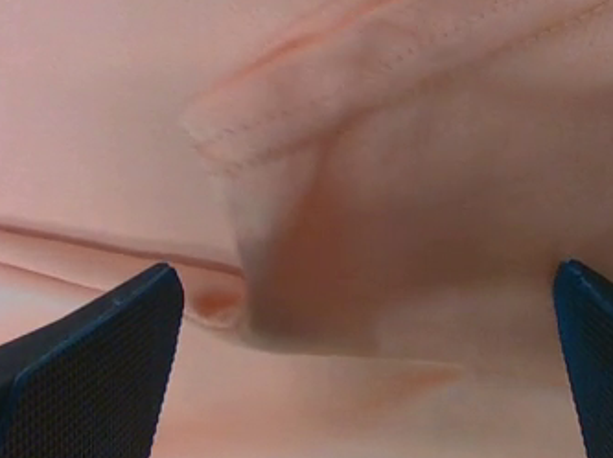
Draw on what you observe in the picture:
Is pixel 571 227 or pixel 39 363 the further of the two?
pixel 571 227

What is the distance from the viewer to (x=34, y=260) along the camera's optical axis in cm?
20.3

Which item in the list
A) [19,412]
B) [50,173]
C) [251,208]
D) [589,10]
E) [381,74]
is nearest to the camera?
[19,412]

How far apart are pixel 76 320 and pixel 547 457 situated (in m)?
0.112

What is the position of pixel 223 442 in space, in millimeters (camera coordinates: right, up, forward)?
(-22, -58, 205)

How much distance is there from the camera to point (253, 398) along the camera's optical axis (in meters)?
0.195

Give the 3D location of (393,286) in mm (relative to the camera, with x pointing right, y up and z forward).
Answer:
(20, -13, 163)

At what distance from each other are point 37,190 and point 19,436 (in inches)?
4.32

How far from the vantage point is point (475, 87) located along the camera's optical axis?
0.137m

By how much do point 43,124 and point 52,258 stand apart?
0.038m

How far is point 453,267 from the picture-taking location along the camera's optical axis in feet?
0.511

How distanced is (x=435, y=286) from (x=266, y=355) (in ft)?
0.168

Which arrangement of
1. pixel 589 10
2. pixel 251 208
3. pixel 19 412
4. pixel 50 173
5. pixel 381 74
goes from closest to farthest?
1. pixel 19 412
2. pixel 589 10
3. pixel 381 74
4. pixel 251 208
5. pixel 50 173

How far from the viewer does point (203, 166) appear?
6.65 inches

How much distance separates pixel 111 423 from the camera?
121 millimetres

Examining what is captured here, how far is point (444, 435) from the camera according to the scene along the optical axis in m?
0.176

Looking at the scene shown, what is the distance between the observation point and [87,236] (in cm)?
19.3

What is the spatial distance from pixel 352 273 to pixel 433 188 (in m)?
0.029

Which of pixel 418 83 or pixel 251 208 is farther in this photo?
pixel 251 208

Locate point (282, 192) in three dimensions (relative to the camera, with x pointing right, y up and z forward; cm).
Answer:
(-0.5, 0.8, 16.2)

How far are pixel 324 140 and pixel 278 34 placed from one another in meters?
0.024

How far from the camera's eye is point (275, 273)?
0.562ft
